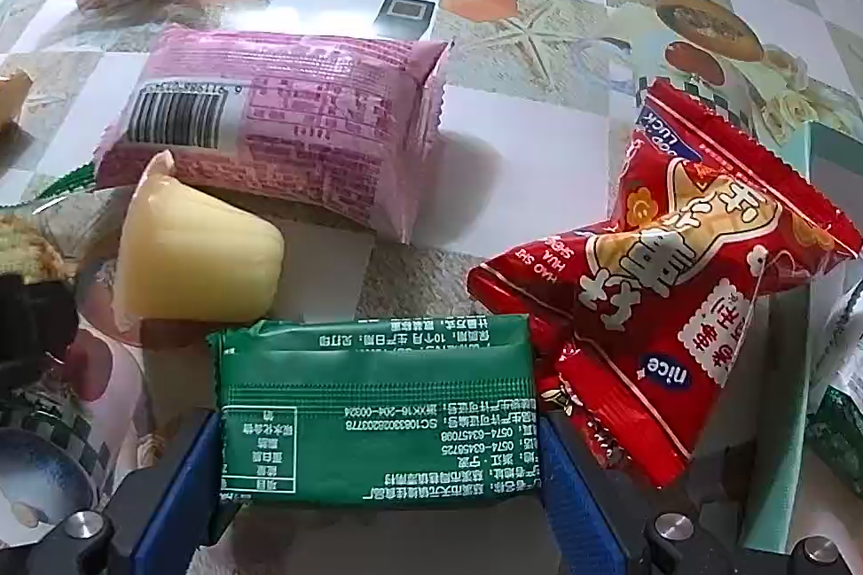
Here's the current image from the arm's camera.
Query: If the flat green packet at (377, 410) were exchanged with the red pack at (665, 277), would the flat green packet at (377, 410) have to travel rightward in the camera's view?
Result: yes
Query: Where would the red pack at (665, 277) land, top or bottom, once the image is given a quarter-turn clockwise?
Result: bottom
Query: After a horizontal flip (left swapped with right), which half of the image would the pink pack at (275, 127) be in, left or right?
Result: right
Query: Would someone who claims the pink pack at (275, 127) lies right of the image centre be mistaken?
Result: yes
